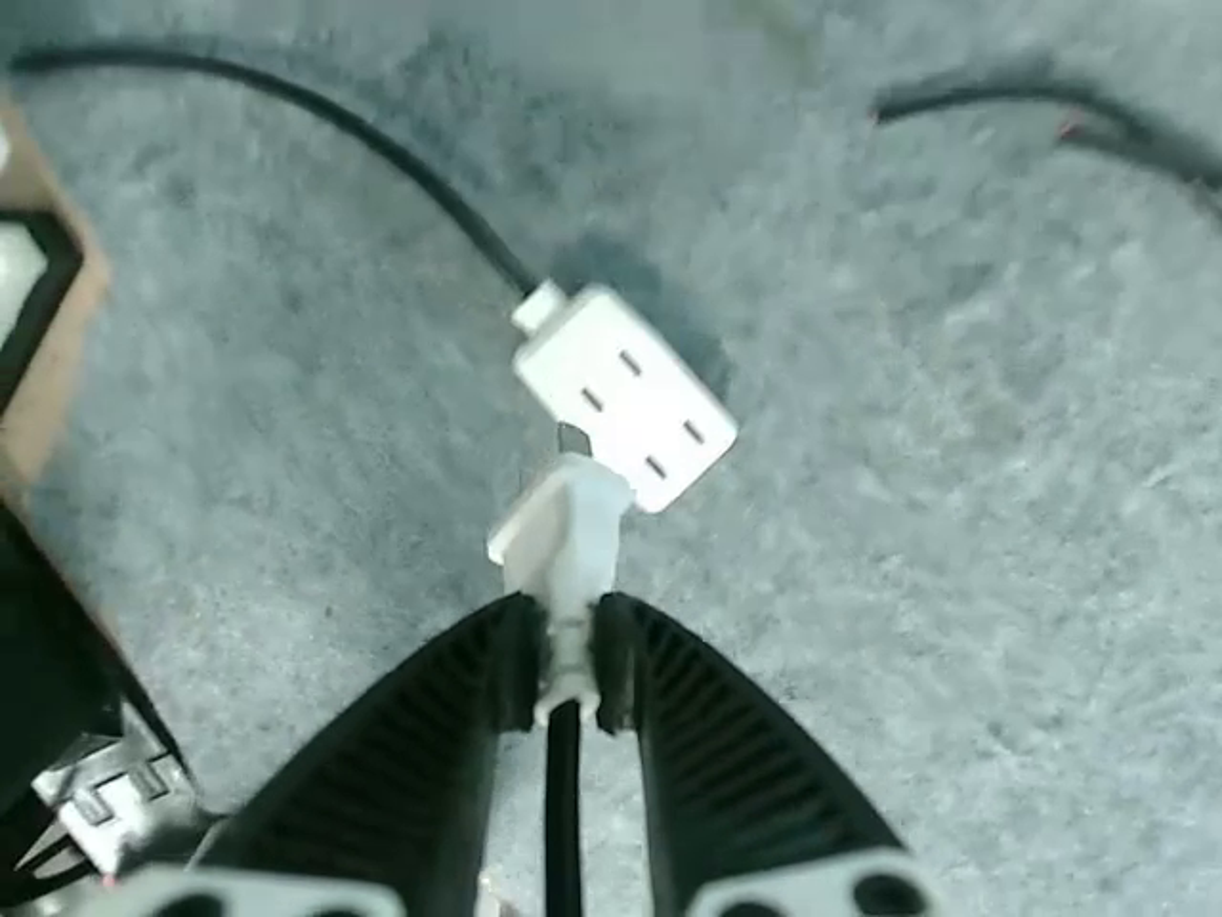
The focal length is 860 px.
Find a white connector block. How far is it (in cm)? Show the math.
Pixel: (604, 373)
Edges: (530, 296), (700, 474)
Span in pixels = √((700 − 530)² + (474 − 296)²) = 246 px
True span ≈ 5.7 cm
Depth = focal length × true span / span in pixels = 860 × 5.7 / 246 = 19.9 cm
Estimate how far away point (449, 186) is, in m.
0.201
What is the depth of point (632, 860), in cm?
24.9
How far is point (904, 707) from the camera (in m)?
0.242
